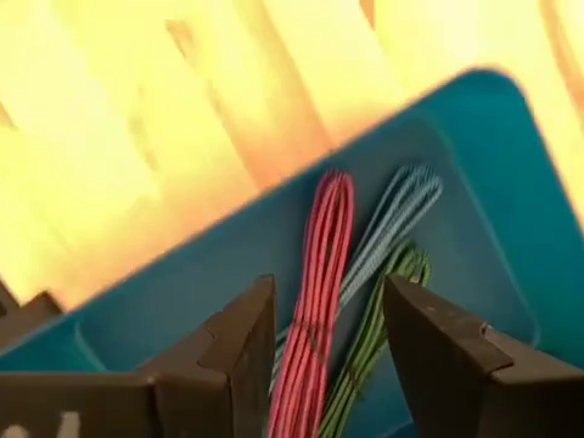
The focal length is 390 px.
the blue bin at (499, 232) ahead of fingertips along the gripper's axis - 11.2 cm
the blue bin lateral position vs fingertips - Right 10.4 cm
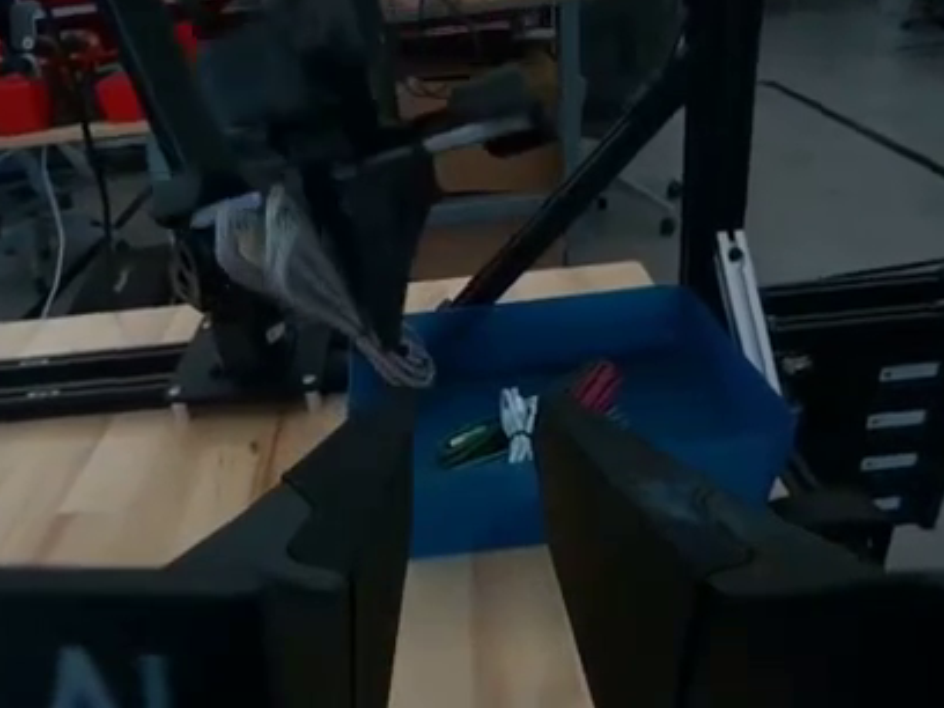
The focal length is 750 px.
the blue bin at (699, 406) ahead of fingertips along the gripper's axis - 36.2 cm
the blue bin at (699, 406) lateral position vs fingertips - Right 18.1 cm
